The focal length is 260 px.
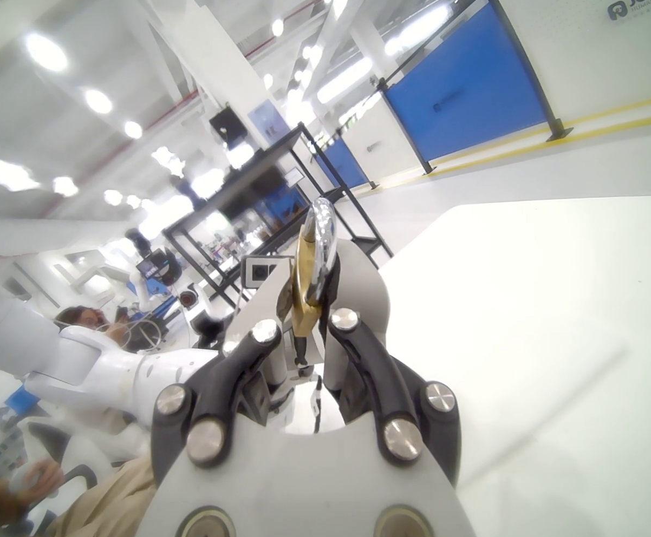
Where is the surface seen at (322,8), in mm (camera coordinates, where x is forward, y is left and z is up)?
(3963, 37, 4276)

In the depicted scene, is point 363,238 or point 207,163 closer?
point 363,238

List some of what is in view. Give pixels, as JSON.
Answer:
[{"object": "chrome shackle", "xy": [321, 233]}, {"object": "brass padlock", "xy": [304, 293]}]

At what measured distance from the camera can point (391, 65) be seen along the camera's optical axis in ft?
13.421

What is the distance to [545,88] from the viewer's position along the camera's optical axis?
1.639 meters

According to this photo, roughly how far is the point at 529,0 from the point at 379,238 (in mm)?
1683

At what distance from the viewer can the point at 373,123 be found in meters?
3.327

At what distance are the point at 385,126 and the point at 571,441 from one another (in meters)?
3.608

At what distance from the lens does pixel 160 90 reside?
3.612m

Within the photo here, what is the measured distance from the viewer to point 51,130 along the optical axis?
9.321 feet

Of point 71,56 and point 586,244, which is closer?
point 586,244

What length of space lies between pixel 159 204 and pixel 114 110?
1880 millimetres

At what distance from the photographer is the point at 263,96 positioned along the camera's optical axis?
8.415ft

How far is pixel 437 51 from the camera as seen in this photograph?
77.67 inches

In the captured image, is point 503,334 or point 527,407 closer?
point 527,407

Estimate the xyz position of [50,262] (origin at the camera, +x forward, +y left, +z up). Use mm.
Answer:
(3541, 4154, 80)

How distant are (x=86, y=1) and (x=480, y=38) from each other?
338.5 centimetres

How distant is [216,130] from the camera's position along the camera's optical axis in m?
2.527
